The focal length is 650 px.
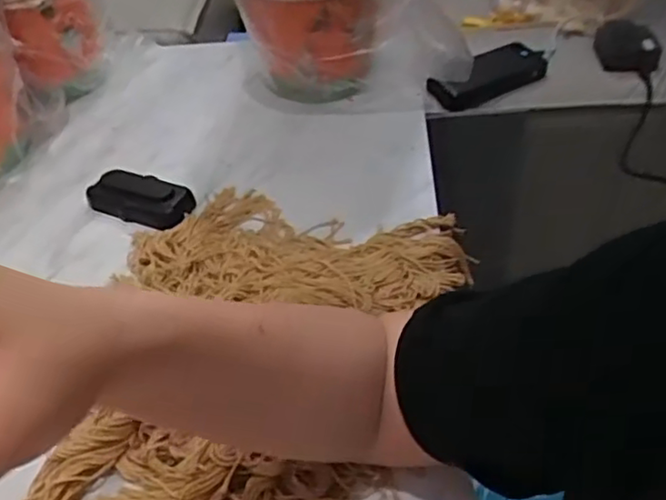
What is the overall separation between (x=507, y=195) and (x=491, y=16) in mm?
426

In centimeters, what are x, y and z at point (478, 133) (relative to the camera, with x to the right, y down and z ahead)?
(19.0, -15.3, 85.6)

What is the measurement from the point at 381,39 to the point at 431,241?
0.25 m

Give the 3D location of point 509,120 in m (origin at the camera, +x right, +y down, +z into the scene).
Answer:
(0.229, -0.169, 0.851)

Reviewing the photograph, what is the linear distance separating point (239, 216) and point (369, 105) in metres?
0.23

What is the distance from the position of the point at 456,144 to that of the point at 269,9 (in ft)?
1.03

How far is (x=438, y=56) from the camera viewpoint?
0.71 meters

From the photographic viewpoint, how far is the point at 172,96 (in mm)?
794

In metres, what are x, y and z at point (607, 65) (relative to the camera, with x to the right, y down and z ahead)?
(0.374, -0.252, 0.891)

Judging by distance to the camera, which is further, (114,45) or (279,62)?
(114,45)

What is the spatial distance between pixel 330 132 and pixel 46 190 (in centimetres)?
30.9

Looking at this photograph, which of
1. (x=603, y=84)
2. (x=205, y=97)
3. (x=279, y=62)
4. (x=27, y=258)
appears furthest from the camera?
(x=603, y=84)

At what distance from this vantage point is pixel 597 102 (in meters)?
0.87

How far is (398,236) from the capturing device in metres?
0.58

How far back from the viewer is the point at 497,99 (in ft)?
2.85

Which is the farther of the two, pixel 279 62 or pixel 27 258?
pixel 279 62

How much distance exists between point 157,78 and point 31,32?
0.496 feet

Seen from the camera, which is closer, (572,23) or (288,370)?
(288,370)

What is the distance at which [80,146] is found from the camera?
2.457 ft

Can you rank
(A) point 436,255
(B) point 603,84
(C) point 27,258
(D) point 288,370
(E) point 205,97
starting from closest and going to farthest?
(D) point 288,370 → (A) point 436,255 → (C) point 27,258 → (E) point 205,97 → (B) point 603,84

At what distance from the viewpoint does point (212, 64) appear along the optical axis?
33.08 inches

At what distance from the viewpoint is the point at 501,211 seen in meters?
0.97

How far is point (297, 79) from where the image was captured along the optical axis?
71.3cm
